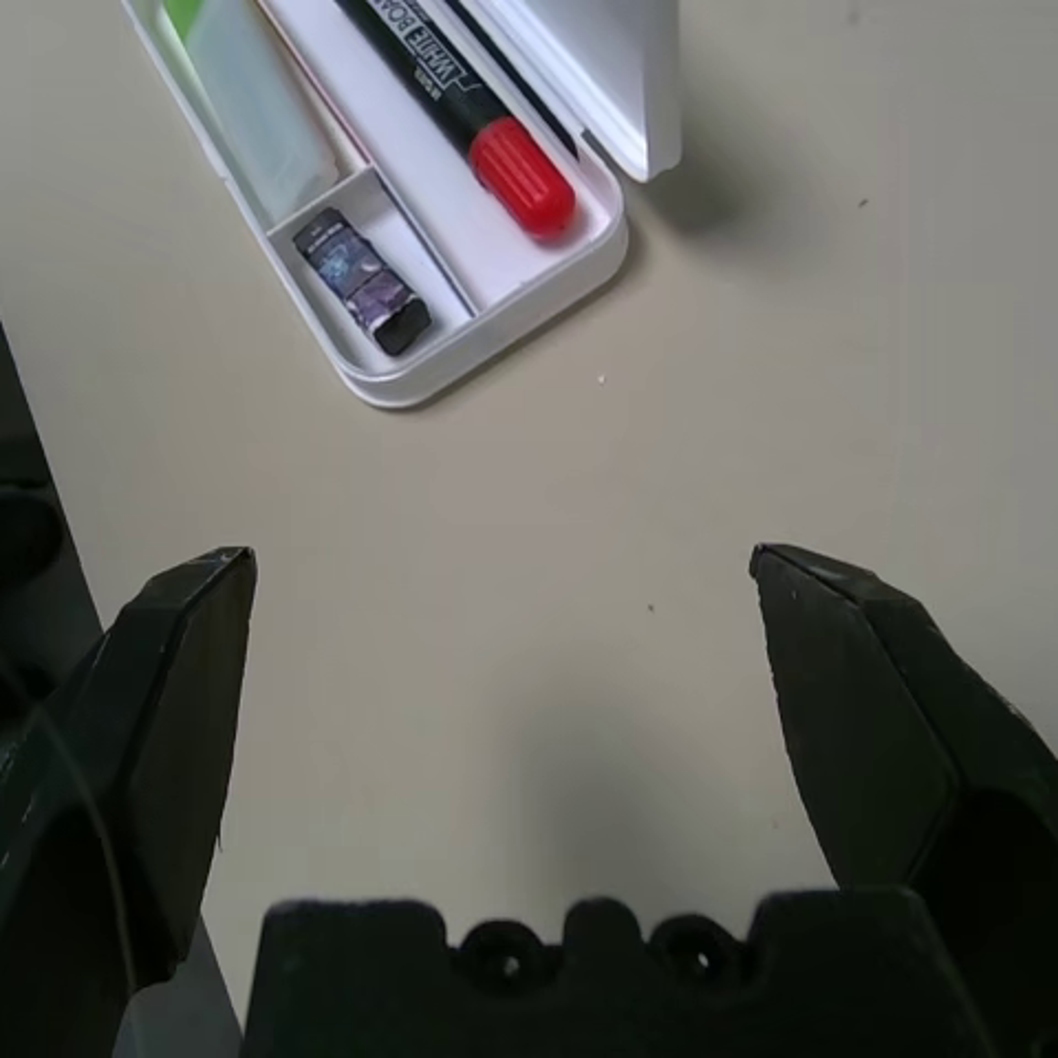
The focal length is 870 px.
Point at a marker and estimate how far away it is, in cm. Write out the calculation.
Location: (461, 104)
Edge pixels: (439, 126), (489, 86)
Size in pixels = sqrt((489 - 439)**2 + (126 - 86)**2) = 64 px
Physical size ~ 1.7 cm
Distance from the camera = focal length * physical size / size in pixels = 870 * 1.7 / 64 = 23.1 cm
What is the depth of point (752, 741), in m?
0.189
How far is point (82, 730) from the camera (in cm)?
8.3
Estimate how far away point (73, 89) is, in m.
0.309
